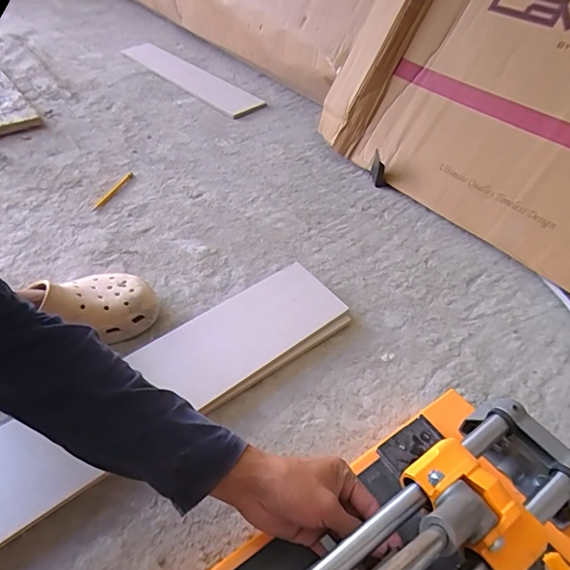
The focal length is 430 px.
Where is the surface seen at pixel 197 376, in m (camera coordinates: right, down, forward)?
(-0.109, 0.114, 0.541)

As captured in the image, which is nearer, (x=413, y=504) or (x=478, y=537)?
(x=478, y=537)

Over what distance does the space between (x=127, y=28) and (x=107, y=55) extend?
262mm

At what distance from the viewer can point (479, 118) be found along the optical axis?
734 mm

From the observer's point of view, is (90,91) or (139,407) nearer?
(139,407)

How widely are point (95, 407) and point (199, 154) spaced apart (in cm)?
70.8

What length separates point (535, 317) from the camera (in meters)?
0.618

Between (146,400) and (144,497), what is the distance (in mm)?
155

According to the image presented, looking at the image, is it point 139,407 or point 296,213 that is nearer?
point 139,407

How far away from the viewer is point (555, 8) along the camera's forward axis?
0.691 metres

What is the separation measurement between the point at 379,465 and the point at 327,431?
0.250ft

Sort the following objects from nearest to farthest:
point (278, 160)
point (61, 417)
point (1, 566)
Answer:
point (61, 417) < point (1, 566) < point (278, 160)

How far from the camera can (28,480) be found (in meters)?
0.447

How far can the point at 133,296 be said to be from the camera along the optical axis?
0.576m

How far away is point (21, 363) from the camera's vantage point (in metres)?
0.326

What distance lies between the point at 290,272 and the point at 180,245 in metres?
0.199

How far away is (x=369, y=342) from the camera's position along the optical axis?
586 millimetres

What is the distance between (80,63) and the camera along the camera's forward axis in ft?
4.311

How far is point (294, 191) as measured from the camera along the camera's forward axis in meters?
0.829

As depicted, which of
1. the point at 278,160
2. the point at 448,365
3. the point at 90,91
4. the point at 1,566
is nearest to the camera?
the point at 1,566

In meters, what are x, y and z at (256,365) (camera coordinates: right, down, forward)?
(-0.036, 0.103, 0.553)

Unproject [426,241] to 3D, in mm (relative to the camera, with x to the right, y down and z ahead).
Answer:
(239, -73, 729)

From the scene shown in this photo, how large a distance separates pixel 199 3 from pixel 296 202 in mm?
826
